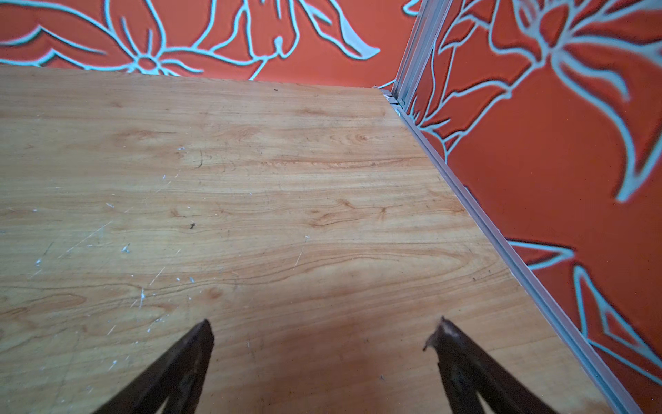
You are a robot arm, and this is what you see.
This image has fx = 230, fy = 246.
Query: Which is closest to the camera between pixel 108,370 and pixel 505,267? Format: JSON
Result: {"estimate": "pixel 108,370"}
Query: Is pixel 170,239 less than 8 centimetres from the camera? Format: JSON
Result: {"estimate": false}
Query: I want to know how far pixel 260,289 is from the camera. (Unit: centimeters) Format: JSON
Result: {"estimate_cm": 17.4}
